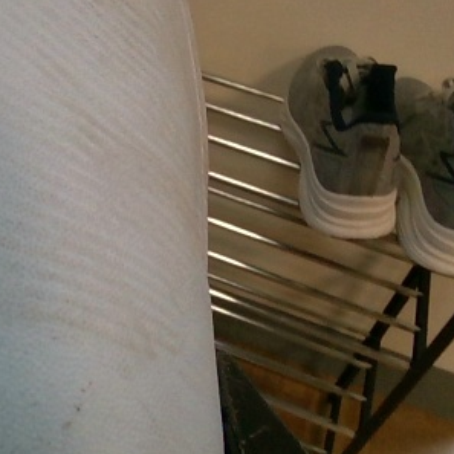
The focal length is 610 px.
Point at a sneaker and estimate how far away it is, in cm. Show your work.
Position in the image: (338, 123)
Edge pixels: (340, 48), (340, 236)
Size in pixels = 236 - 48 = 188 px
True size ≈ 16.6 cm
Distance = focal length · true size / size in pixels = 610 · 16.6 / 188 = 53.9 cm
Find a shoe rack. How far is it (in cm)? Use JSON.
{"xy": [335, 324], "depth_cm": 85.0}
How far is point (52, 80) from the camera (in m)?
0.071
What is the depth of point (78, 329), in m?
0.065
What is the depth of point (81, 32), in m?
0.075
